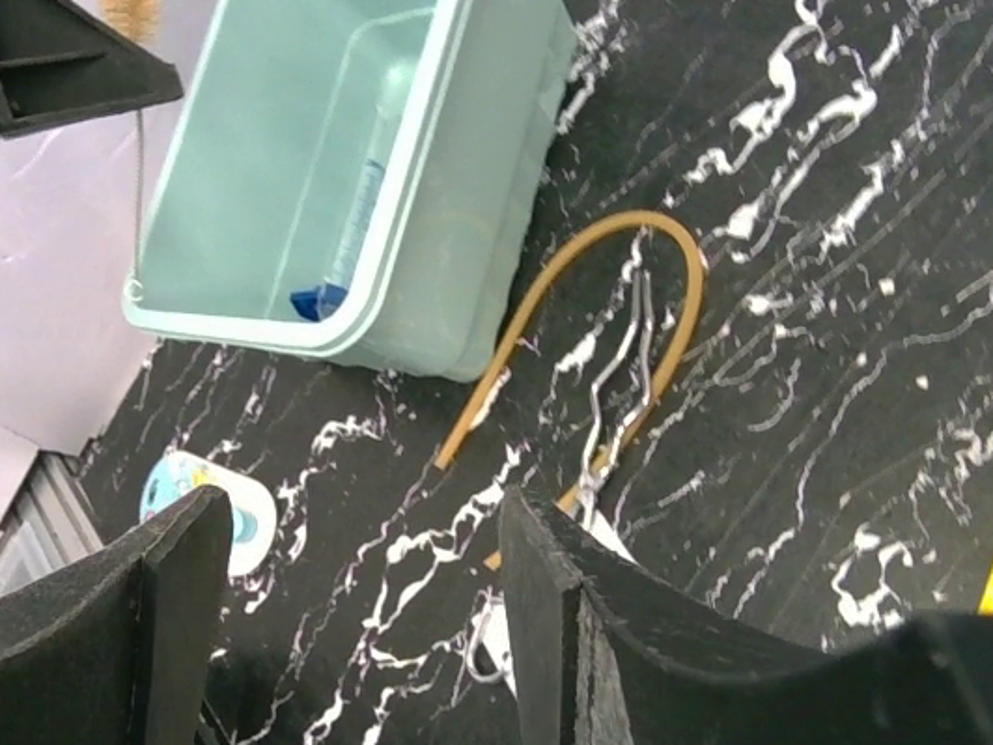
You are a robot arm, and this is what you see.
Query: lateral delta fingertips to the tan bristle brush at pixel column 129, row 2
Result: left 10.5 centimetres
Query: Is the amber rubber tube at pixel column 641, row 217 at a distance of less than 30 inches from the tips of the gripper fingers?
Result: yep
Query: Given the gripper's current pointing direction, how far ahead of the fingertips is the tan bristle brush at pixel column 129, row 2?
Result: ~27.1 centimetres
